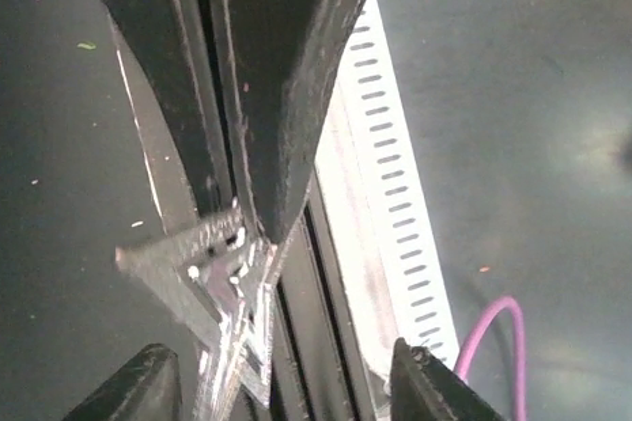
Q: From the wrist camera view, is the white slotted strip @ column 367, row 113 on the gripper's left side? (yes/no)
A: no
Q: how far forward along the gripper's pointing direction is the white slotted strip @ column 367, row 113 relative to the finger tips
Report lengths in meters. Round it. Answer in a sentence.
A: Ignoring sideways offset, the white slotted strip @ column 367, row 113 is ahead of the fingertips along the approach axis by 0.27 meters.
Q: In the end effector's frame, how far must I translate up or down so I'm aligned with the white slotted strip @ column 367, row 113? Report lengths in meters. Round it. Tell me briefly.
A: Move 0.04 meters down.
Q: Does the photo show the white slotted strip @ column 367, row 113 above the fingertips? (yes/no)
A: Yes.
